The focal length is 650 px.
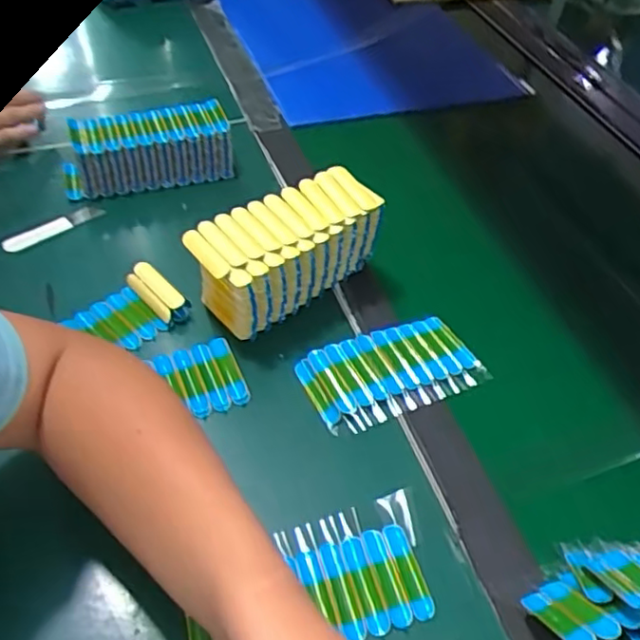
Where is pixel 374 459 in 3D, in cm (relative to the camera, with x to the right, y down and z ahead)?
(4.0, 10.1, 47.5)

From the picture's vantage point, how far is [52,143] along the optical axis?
0.685 meters

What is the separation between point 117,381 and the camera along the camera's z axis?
1.221ft

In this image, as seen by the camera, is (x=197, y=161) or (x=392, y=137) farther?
(x=392, y=137)

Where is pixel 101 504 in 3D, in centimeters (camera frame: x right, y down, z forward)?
(-12.1, 10.2, 36.0)

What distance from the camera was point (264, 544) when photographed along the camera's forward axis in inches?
11.70

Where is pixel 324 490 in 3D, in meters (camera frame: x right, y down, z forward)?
(0.003, 0.121, 0.463)

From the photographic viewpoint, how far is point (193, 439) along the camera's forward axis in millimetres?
343

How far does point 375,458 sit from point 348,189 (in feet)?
0.750

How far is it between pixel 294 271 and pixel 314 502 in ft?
0.585

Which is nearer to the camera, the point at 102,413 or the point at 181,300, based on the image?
the point at 102,413

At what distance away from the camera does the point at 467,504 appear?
0.460 metres

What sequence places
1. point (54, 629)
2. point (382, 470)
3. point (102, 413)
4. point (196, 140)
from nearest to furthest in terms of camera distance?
1. point (102, 413)
2. point (54, 629)
3. point (382, 470)
4. point (196, 140)

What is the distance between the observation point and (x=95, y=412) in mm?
360

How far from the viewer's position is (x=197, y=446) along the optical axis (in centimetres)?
34.0

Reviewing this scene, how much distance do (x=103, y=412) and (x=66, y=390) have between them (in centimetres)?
2.9

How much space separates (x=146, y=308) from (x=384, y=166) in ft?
1.424

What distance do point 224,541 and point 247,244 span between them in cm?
27.3

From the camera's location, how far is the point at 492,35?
1119 mm

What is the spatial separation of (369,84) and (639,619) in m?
0.770

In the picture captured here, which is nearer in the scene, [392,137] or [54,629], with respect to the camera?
[54,629]

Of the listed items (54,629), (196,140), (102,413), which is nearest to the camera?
(102,413)

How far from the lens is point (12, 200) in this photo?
2.152ft
